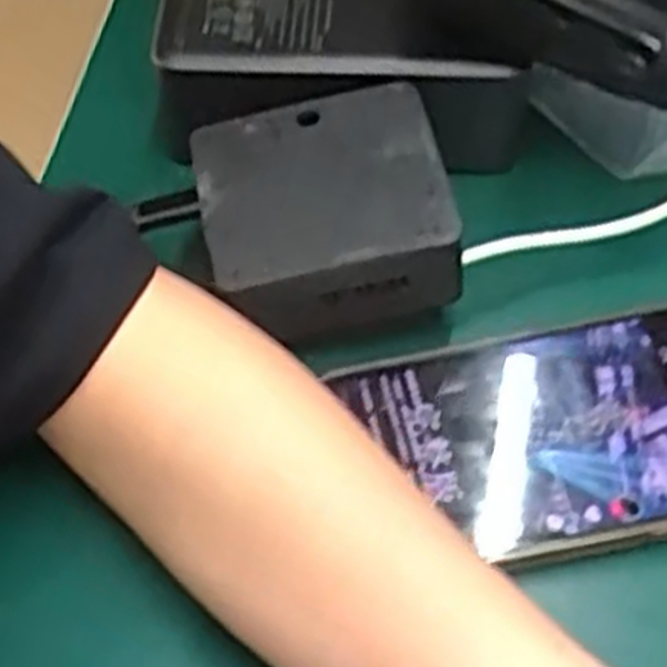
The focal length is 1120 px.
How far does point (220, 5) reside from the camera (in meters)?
0.40

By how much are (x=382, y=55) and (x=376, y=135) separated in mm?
40

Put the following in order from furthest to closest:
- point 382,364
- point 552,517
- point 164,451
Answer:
point 382,364, point 552,517, point 164,451

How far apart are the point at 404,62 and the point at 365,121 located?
0.03 m

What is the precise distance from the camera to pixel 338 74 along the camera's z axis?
38.7 cm

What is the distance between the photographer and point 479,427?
344 millimetres

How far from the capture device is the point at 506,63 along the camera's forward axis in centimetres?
38.3

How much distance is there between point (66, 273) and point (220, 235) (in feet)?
0.23

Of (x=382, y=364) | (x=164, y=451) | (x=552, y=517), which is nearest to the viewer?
(x=164, y=451)

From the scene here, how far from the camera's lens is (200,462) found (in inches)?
11.02

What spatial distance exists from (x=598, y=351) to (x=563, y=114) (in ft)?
0.36

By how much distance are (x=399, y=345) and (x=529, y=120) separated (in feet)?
0.39

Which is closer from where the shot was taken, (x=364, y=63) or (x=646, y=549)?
(x=646, y=549)

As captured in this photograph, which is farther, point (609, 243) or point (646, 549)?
point (609, 243)

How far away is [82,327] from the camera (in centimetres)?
29.4

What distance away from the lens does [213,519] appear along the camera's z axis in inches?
10.95

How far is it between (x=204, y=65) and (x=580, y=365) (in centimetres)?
16.2

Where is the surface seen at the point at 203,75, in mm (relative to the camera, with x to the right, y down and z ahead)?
(-45, -87, 391)

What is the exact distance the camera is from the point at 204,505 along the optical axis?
27.9 cm

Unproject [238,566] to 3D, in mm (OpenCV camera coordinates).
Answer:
(-24, 58, 276)

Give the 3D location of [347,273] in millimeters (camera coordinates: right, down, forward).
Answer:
(4, -18, 344)

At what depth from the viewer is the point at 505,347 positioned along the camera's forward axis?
0.37m
